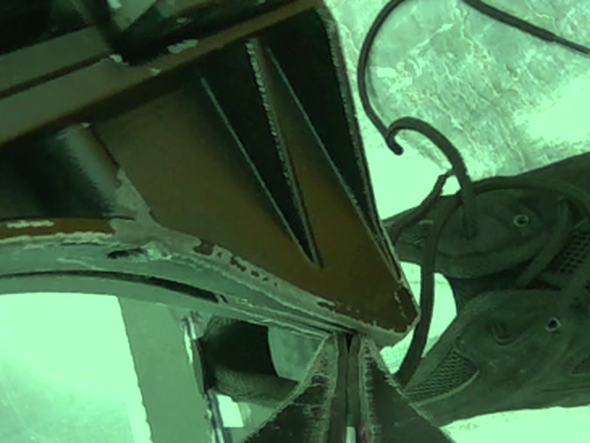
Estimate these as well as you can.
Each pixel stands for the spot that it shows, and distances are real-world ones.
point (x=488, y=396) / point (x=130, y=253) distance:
0.143 metres
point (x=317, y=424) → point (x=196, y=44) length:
0.063 metres
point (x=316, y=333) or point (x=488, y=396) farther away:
Point (x=488, y=396)
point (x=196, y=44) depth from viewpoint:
0.106 metres
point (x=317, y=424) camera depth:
0.093 metres
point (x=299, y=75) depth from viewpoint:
0.138 metres
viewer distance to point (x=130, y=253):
0.102 metres
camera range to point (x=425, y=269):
0.191 metres
